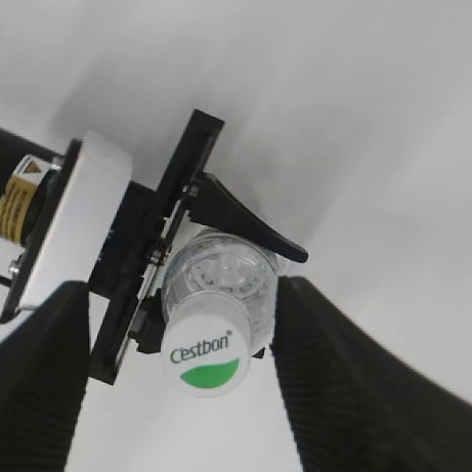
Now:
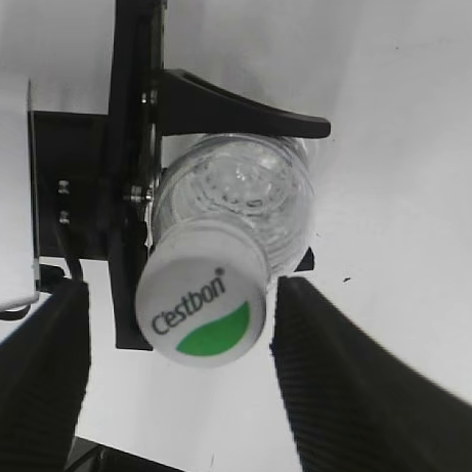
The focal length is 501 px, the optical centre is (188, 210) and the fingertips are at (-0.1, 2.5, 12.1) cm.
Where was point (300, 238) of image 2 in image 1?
[266, 330]
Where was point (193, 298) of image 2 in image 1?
[205, 345]
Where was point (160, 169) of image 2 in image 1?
[173, 244]
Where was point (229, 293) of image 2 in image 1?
[229, 349]
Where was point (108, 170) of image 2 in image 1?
[142, 232]
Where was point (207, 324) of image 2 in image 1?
[207, 365]
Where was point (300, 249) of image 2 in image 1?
[264, 339]
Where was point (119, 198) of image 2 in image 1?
[143, 255]
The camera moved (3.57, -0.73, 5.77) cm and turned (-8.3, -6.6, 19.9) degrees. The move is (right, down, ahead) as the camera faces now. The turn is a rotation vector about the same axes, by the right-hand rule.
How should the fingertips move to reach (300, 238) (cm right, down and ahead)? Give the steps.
Match in image 1: (266, 330)
Lens distortion: small
With the camera's turn undone = (266, 330) rotated by (8.3, 6.6, -19.9) degrees = (348, 215)
Parallax in x = 348 - 300 = 48 px
Pixels from centre = 348 - 188 = 160 px
Depth = (focal length * move right - pixels from centre * move ahead) / parallax = (501 * 3.57 - 160 * 5.77) / 48 = (1788.57 - 923.2) / 48 = 865.37 / 48 = 18.0 cm
Right of the camera = (x - centre x) * depth / focal length = (300 - 188) * 18.0 / 501 = 4.0 cm
Down from the camera = (y - centre y) * depth / focal length = (238 - 210) * 18.0 / 501 = 1.0 cm
Offset = (right, down, depth) - fingertips = (4.0, 1.0, 18.0) - (-0.1, 2.5, 12.1) = (4.1, -1.5, 5.9) cm
Is that point where the fingertips would close? no
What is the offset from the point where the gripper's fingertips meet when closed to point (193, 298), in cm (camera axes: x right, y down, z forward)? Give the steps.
Match in image 1: (205, 345)
Lens distortion: small
With the camera's turn undone = (205, 345) rotated by (8.3, 6.6, -19.9) degrees = (293, 249)
Parallax in x = 293 - 193 = 100 px
Pixels from centre = 293 - 188 = 105 px
Depth = (focal length * move right - pixels from centre * move ahead) / parallax = (501 * 3.57 - 105 * 5.77) / 100 = (1788.57 - 605.85) / 100 = 1182.72 / 100 = 11.8 cm
Right of the camera = (x - centre x) * depth / focal length = (193 - 188) * 11.8 / 501 = 0.1 cm
Down from the camera = (y - centre y) * depth / focal length = (298 - 210) * 11.8 / 501 = 2.1 cm
Offset = (right, down, depth) - fingertips = (0.1, 2.1, 11.8) - (-0.1, 2.5, 12.1) = (0.2, -0.4, -0.3) cm
Is that point where the fingertips would close? yes
